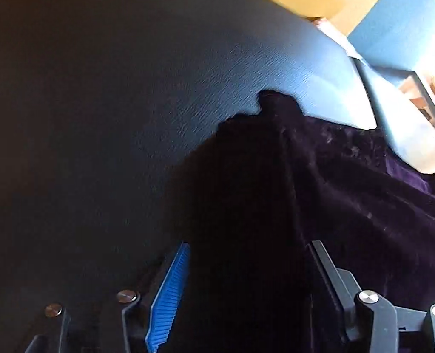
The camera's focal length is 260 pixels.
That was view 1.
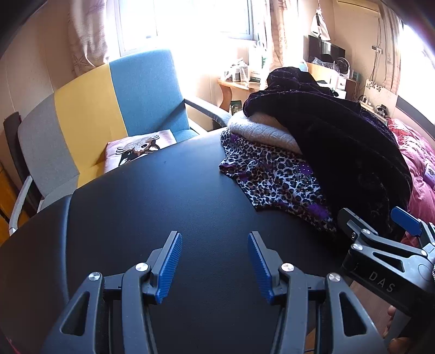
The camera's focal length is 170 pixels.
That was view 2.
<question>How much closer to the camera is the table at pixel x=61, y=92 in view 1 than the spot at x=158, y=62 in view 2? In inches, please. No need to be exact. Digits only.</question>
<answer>21</answer>
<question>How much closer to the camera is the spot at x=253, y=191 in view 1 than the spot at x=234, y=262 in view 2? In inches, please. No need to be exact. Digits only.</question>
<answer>4</answer>
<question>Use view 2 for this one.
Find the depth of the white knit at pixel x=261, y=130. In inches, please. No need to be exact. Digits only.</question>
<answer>14</answer>
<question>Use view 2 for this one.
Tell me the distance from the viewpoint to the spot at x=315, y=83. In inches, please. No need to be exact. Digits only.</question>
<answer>15</answer>
